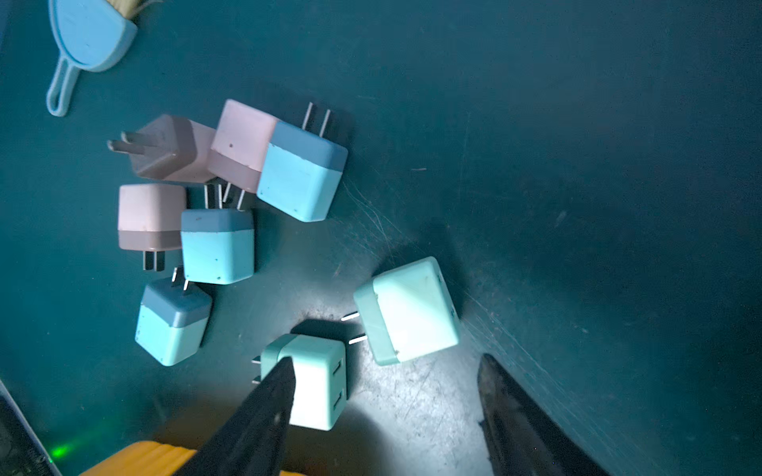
Q1. Someone behind the camera has a finger on the light blue dustpan. Should I tell them to slide it right or left to reach the blue cube at pixel (215,232)?
A1. right

Q2. Would nudging the camera leftward bring the blue cube at pixel (215,232) closer to the middle of the view?
A2. yes

Q3. Which way should the camera pan to push the light blue dustpan further from the centre of the view, left or right?
A3. right

Q4. Measuring in pixels up from the bottom edge of the photo, is the blue cube at pixel (215,232) at a greater height than the light blue dustpan?
A4. no

